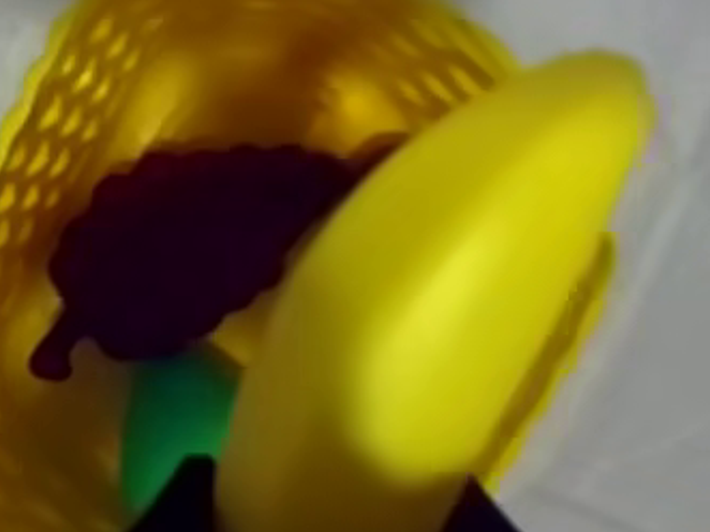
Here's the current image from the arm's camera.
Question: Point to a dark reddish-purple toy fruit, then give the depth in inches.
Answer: (179, 241), 10.5 in

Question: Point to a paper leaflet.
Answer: paper leaflet not visible

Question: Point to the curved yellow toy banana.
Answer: (445, 361)

